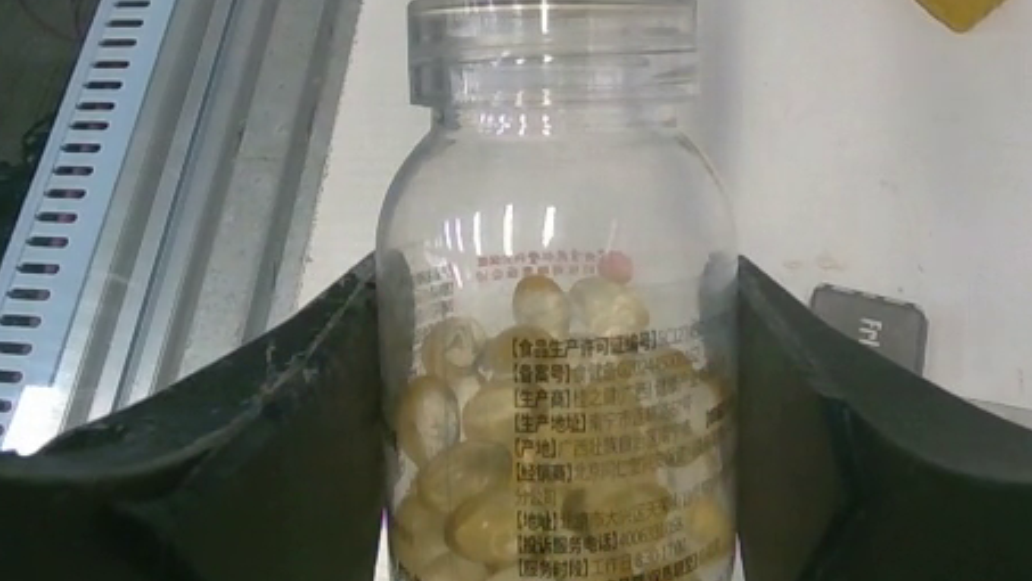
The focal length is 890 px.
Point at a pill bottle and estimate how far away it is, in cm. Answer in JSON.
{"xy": [557, 415], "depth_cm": 10.5}
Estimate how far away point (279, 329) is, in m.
0.108
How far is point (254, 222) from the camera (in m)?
0.361
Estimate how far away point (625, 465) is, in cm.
10.7
